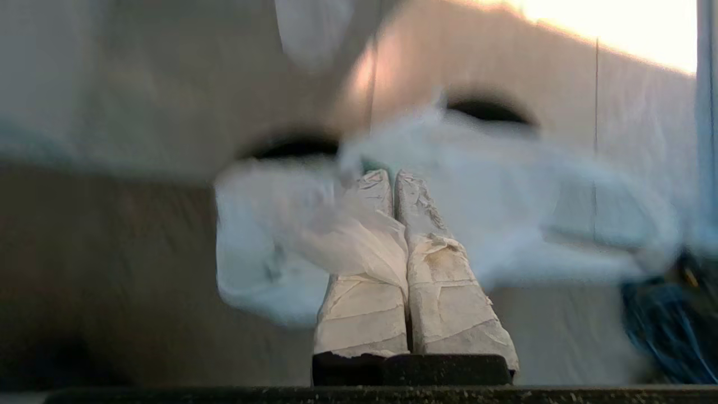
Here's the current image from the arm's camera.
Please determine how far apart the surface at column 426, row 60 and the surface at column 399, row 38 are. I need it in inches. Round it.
They're about 3 in apart.
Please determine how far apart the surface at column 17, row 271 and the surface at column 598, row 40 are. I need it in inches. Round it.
They're about 56 in apart.
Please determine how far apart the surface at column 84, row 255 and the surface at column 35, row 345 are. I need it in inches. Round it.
They're about 6 in apart.
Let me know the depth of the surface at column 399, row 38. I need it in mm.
That's 825 mm.
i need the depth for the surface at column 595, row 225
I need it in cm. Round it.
Looks like 92 cm.
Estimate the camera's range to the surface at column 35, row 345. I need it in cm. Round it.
The surface at column 35, row 345 sits about 59 cm away.
